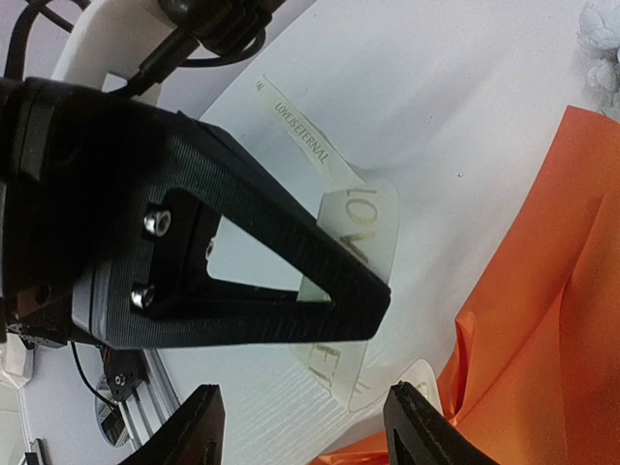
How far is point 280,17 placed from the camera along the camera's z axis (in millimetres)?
431

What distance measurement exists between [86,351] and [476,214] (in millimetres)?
527

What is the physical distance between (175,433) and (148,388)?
31.0 centimetres

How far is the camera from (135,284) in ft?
0.26

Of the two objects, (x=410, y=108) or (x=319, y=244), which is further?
(x=410, y=108)

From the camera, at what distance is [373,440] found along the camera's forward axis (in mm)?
167

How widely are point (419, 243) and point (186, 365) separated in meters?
0.25

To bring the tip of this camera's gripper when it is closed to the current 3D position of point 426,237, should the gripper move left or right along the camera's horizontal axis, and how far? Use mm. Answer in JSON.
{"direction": "right", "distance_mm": 87}

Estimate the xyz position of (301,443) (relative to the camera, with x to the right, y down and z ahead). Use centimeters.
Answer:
(-0.1, 16.2, 22.2)

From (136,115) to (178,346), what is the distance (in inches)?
2.42

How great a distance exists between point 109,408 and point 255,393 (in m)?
0.24

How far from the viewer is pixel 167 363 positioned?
1.056 feet

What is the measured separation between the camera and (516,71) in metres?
0.23

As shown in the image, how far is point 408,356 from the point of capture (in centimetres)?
20.9

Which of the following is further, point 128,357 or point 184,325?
point 128,357

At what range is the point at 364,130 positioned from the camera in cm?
28.9

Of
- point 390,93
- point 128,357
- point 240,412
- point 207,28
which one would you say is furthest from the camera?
point 128,357

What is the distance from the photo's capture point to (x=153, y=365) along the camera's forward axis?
323 mm

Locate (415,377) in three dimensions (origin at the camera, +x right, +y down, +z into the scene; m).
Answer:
(0.075, 0.097, 0.201)

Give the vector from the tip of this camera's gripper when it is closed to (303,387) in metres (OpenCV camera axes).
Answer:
(-0.002, 0.068, 0.145)

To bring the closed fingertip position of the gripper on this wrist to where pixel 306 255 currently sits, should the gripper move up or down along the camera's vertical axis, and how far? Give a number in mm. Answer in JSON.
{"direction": "up", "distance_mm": 46}

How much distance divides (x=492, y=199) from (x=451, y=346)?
107 mm

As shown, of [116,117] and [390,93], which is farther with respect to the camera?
[390,93]

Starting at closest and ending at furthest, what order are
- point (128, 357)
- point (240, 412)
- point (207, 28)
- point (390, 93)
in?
1. point (207, 28)
2. point (240, 412)
3. point (390, 93)
4. point (128, 357)

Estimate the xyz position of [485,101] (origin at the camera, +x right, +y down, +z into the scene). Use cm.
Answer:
(15.3, -11.0, 23.6)

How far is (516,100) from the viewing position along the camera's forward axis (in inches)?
8.72

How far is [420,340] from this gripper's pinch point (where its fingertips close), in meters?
0.14
